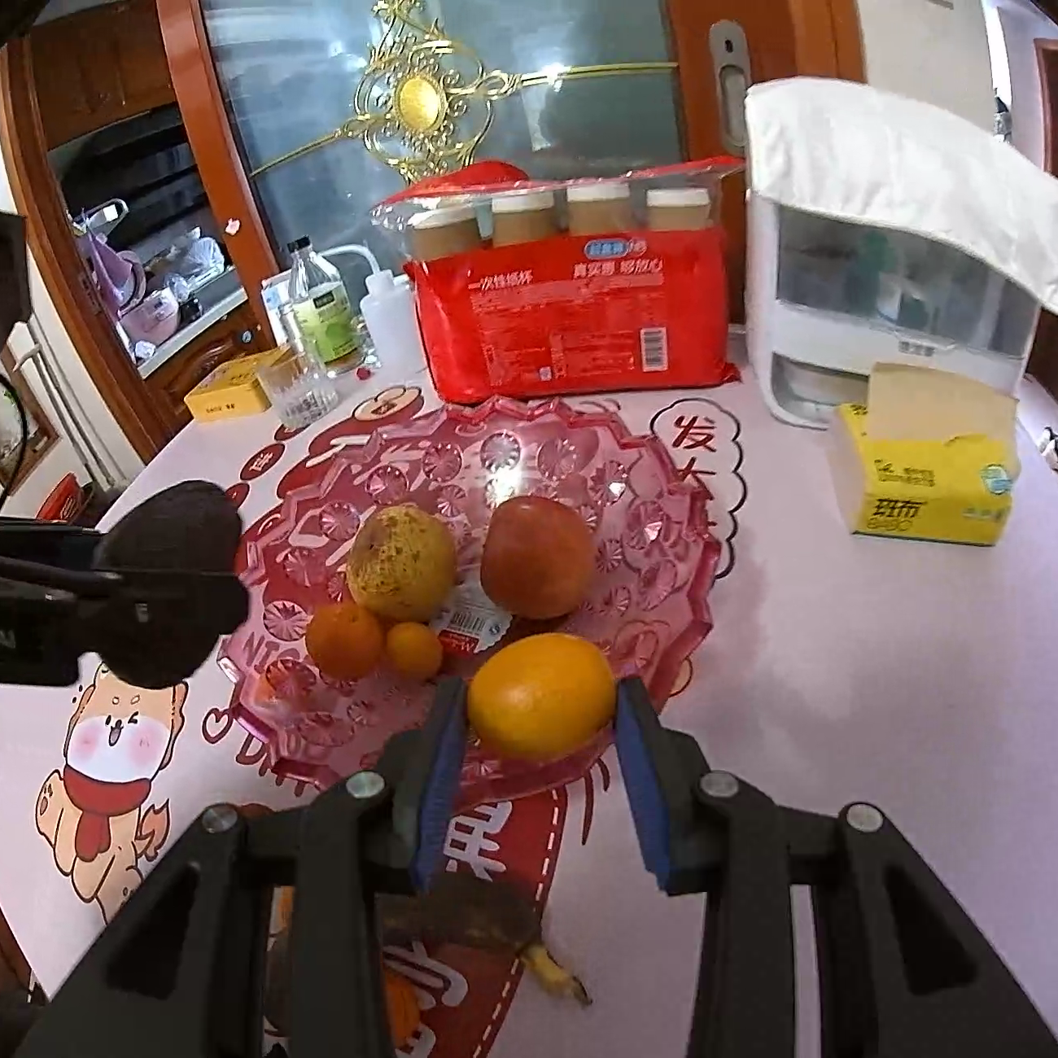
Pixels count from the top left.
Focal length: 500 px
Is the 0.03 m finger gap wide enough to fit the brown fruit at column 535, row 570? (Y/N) N
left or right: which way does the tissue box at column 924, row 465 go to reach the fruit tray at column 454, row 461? Left
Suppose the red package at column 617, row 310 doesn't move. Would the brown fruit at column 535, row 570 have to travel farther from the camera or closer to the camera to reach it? Farther
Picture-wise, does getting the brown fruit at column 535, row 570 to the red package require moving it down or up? Up
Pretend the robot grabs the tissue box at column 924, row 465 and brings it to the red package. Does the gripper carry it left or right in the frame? Left
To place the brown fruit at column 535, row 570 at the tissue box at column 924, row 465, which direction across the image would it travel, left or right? Right
